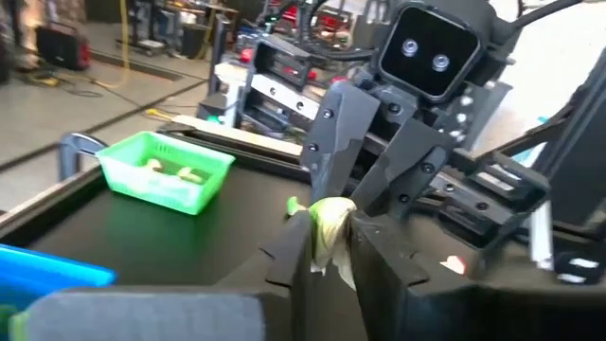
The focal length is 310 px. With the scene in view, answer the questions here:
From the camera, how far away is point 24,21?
3.610m

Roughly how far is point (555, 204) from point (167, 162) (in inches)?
30.34

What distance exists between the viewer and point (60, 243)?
325 millimetres

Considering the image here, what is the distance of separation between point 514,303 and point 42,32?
4.711 metres

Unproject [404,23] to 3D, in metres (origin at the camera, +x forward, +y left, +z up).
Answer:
(0.159, -0.052, 0.078)

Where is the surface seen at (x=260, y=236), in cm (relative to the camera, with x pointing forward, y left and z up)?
(42.2, 6.1, -8.7)

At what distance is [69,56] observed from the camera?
345.4 cm

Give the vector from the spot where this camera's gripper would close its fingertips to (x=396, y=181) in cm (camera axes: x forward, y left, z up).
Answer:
(6.4, -4.2, 1.4)

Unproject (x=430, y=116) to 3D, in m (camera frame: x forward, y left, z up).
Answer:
(0.175, -0.072, 0.032)

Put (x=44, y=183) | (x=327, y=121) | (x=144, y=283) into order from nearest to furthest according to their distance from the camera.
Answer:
(x=327, y=121) → (x=144, y=283) → (x=44, y=183)

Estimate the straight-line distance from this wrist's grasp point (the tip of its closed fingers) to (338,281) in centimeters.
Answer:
29.9

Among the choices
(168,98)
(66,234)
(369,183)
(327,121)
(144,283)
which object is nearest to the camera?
(369,183)

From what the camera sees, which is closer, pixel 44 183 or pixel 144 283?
pixel 144 283

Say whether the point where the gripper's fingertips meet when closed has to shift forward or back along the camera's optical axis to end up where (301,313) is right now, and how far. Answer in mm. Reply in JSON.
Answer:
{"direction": "back", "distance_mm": 48}

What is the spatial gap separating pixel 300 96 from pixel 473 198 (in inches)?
4.66

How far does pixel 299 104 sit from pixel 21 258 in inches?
9.95

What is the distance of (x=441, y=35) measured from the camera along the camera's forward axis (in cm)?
15.3

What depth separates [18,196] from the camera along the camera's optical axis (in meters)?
1.630

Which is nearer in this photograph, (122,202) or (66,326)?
(66,326)

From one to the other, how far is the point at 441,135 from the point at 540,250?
55.6cm

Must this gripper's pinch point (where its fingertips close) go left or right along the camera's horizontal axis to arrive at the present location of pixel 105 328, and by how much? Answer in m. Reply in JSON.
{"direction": "left", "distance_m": 0.034}

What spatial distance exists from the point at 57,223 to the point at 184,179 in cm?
16.8

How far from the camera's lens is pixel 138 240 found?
36.0 cm

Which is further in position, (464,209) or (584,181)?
(584,181)

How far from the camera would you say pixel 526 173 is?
0.162 m

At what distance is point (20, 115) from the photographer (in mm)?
2408

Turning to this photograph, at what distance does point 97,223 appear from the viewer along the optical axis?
367 mm
